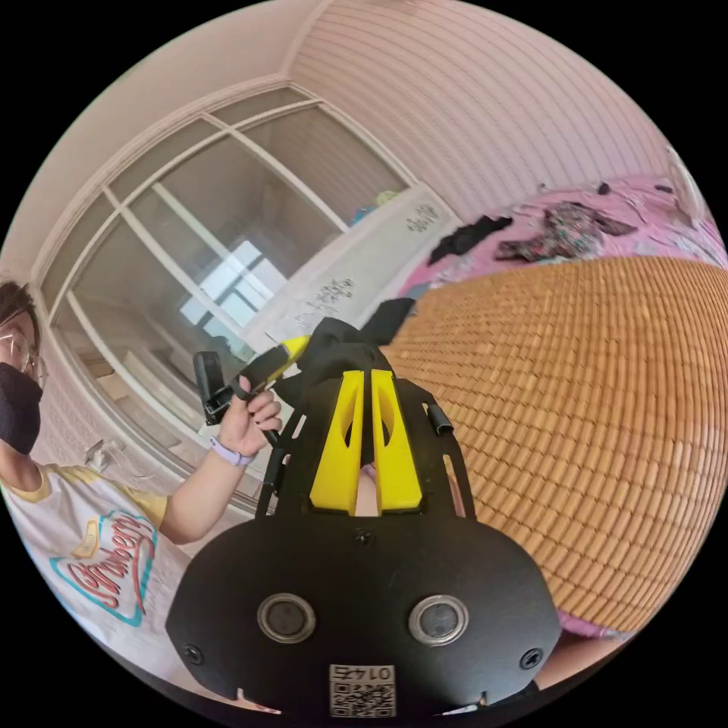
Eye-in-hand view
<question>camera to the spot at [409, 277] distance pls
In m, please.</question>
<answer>1.285 metres</answer>
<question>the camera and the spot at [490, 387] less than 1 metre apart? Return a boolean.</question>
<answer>true</answer>
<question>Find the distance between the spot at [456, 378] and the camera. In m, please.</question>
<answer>0.508 metres</answer>
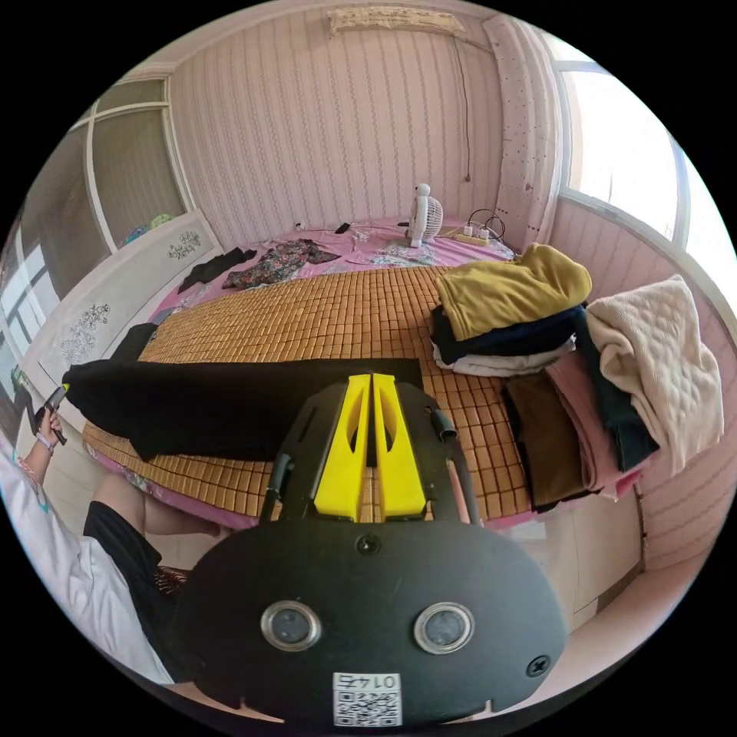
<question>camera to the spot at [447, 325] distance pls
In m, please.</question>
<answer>0.390 metres</answer>
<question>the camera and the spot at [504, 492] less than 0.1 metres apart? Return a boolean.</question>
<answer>false</answer>
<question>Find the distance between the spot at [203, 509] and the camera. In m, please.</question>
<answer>0.283 metres</answer>
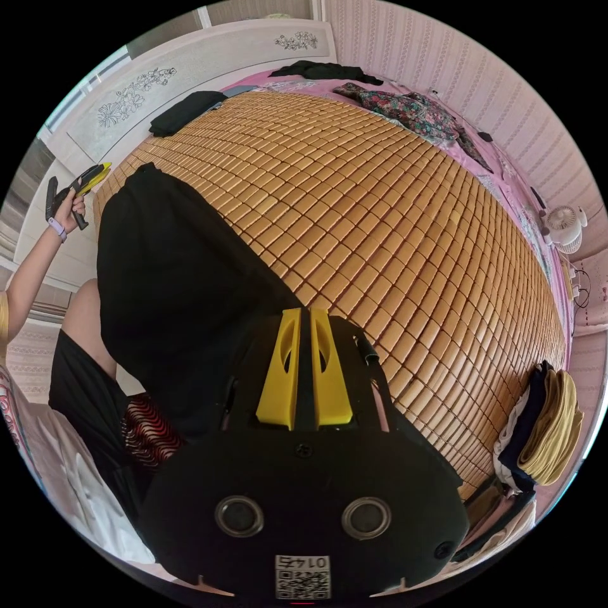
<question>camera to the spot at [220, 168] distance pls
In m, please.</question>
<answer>0.267 metres</answer>
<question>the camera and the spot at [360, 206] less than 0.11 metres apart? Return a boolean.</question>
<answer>false</answer>
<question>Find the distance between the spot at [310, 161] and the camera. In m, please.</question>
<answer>0.265 metres</answer>
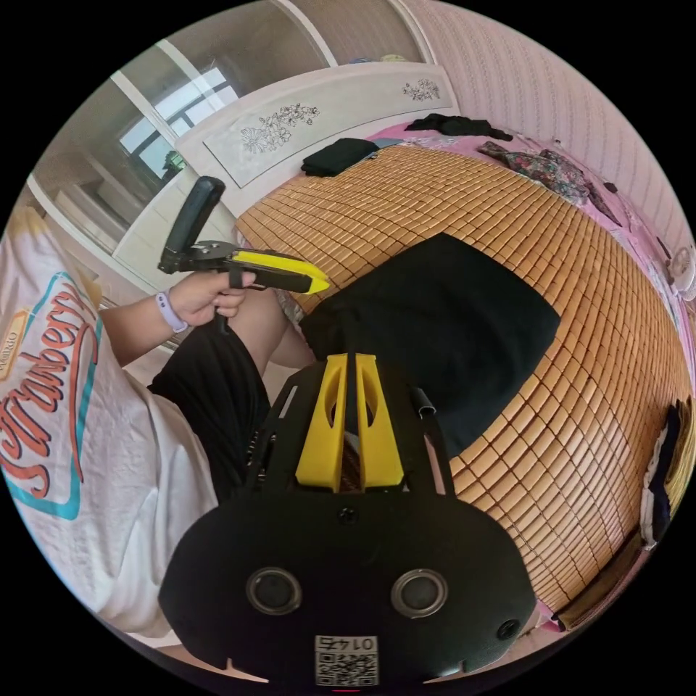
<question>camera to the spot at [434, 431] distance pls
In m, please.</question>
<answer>0.071 metres</answer>
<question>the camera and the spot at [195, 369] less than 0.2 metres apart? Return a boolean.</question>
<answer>false</answer>
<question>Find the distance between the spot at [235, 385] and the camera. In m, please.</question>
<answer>0.315 metres</answer>
